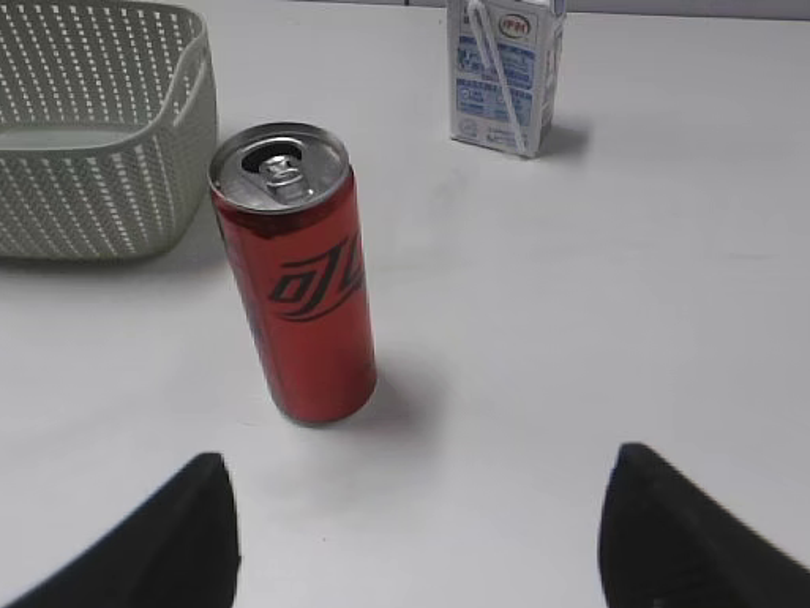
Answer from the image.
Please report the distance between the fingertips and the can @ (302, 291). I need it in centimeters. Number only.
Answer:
20.3
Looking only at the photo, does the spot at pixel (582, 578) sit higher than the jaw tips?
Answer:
no
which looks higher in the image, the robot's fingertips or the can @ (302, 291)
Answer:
the can @ (302, 291)
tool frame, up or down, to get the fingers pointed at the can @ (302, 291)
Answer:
down
